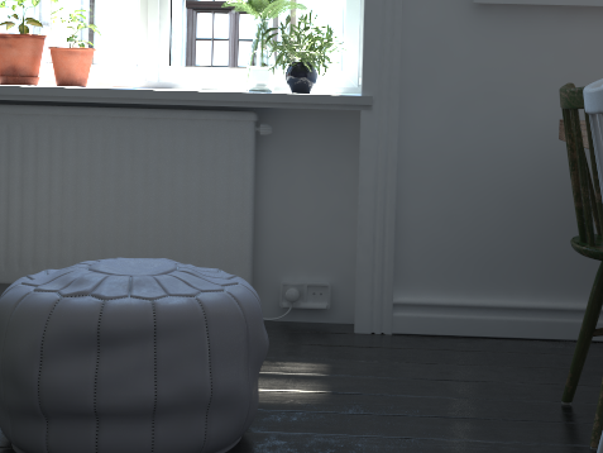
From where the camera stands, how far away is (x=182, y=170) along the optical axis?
368 cm

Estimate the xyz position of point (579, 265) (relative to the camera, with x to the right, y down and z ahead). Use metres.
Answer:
(0.90, 0.12, 3.59)

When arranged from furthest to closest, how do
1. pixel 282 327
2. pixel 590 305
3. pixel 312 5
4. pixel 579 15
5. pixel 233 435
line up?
pixel 312 5, pixel 282 327, pixel 579 15, pixel 590 305, pixel 233 435

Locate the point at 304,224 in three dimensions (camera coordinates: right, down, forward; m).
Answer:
(0.01, -0.01, 3.76)

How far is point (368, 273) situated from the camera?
11.9 feet

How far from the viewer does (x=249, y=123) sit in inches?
143

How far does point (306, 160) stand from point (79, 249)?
808 millimetres

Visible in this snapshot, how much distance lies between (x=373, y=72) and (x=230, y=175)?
0.58m

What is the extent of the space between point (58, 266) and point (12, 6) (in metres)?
0.91

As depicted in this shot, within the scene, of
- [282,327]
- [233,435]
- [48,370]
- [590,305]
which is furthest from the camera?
[282,327]

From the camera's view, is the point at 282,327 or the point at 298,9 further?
the point at 298,9

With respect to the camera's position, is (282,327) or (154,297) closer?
(154,297)

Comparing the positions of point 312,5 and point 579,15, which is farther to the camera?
point 312,5

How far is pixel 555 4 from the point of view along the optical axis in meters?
3.46

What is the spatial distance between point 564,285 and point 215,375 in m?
1.63

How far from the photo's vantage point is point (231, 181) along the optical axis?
3666 millimetres

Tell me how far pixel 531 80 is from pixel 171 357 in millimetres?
1745

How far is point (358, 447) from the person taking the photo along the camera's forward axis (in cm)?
253

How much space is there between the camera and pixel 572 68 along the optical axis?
351 cm

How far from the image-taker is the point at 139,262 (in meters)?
2.58

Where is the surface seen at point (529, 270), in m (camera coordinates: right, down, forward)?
(0.74, 0.14, 3.60)

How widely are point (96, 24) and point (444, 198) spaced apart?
147 centimetres

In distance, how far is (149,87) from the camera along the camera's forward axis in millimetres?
4110
